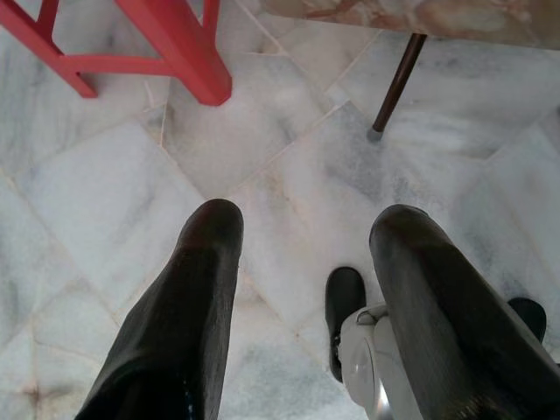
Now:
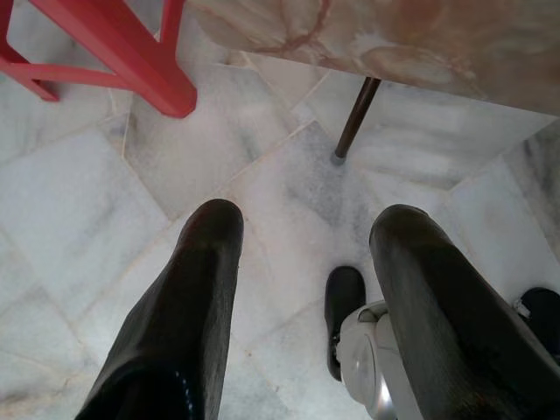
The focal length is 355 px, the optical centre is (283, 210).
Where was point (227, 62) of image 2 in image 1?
[260, 51]
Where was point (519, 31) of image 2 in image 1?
out of view
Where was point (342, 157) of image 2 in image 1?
[380, 132]
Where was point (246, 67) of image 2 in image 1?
[278, 54]
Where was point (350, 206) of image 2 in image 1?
[390, 181]
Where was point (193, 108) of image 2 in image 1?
[229, 96]
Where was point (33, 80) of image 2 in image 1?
[77, 74]
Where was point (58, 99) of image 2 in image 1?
[96, 95]
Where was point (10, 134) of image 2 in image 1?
[50, 131]
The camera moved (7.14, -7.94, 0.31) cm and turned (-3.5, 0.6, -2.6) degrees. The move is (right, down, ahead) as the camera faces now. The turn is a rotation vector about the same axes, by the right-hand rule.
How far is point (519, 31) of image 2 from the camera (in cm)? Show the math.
Match in image 1: out of view, so can't triangulate
Depth ≈ 27.4 cm
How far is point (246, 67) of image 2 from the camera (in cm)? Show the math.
Match in image 1: (278, 54)
Lens distortion: small
With the camera's turn undone = (278, 54) rotated by (3.5, -0.6, 2.6) degrees = (282, 27)
Parallax in y = 27 - 67 = -40 px
Pixels from centre = 27 - 210 = -183 px
Depth = (focal length * move down - pixels from centre * move ahead) / parallax = (355 * (-7.94) - (-183) * 0.31) / (-40) = (-2818.7 - (-56.73)) / (-40) = -2761.97 / (-40) = 69.0 cm
